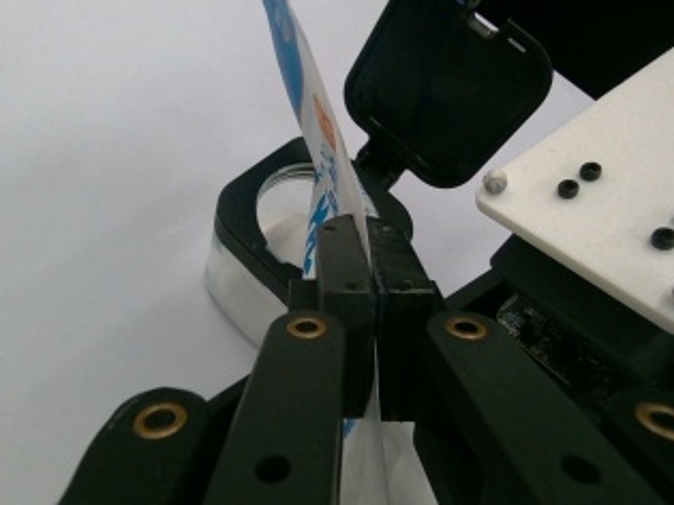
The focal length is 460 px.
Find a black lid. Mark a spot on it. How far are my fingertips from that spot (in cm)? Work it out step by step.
Where the fingertips would meet: pixel (352, 274), depth ≈ 11.2 cm
Black lid: pixel (448, 86), depth ≈ 18.9 cm
Forward = object depth − fingertip depth = 18.9 − 11.2 = 7.7 cm
Right of the fingertips ≈ 4.7 cm
Down from the fingertips ≈ -7.2 cm
Total distance = √(forward² + right² + down²) = √(7.7² + 4.7² + (-7.2)²) = 11.5 cm
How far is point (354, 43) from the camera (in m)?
0.405
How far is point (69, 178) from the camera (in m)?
0.267
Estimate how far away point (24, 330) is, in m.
0.221
